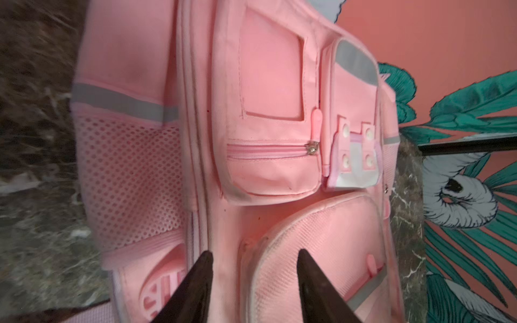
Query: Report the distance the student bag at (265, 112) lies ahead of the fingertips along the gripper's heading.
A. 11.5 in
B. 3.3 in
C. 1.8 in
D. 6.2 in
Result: B. 3.3 in
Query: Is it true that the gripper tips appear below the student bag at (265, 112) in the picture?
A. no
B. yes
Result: B. yes
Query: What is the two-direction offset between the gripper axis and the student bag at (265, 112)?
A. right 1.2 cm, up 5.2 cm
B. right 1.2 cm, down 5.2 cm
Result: A. right 1.2 cm, up 5.2 cm
